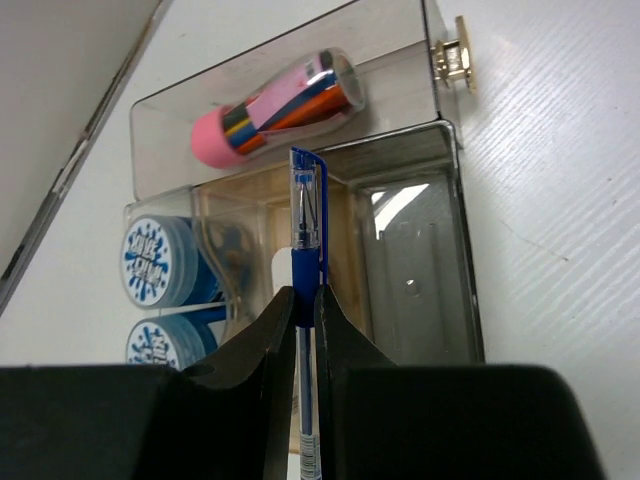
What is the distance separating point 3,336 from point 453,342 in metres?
0.578

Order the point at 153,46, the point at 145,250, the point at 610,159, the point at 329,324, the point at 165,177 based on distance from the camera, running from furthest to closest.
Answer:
the point at 153,46 > the point at 165,177 > the point at 145,250 > the point at 610,159 > the point at 329,324

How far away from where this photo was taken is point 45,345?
46.4cm

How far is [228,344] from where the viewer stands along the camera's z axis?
91mm

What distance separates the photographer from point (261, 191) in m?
0.270

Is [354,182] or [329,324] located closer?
[329,324]

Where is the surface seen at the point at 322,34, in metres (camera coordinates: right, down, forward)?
(0.000, -0.124, 0.233)

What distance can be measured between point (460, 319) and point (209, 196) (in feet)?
0.568

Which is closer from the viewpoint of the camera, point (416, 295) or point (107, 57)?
point (416, 295)

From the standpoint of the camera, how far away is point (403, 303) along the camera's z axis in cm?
25.1

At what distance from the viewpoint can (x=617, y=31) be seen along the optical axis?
0.204 m

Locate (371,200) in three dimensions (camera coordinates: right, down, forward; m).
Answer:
(0.033, -0.028, 0.263)

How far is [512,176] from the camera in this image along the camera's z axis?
0.740 feet

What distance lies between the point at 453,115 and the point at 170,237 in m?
0.183

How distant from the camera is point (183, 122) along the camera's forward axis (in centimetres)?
29.3

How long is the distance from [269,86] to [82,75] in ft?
0.930

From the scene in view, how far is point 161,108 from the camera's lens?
0.287m

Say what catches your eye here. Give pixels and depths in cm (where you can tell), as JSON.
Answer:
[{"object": "blue pen", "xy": [306, 219], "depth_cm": 13.6}, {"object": "clear tray", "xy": [445, 131]}]
